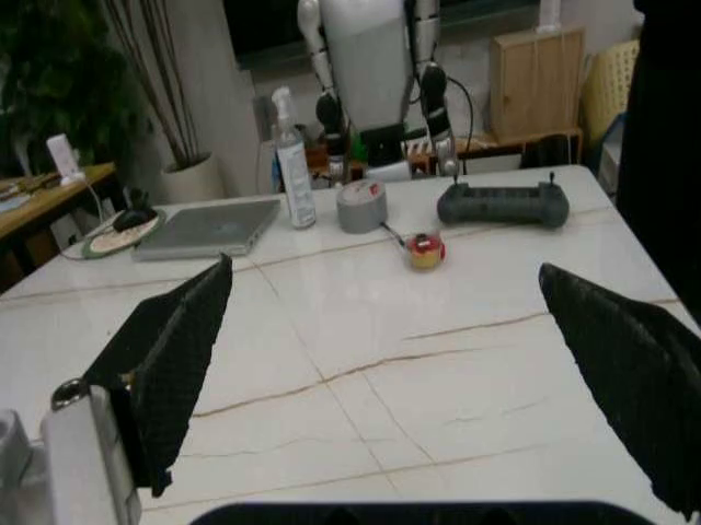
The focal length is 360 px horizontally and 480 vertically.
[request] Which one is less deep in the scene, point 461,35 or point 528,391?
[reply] point 528,391
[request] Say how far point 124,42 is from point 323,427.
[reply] 263.5 cm
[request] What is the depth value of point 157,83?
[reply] 257.1 cm
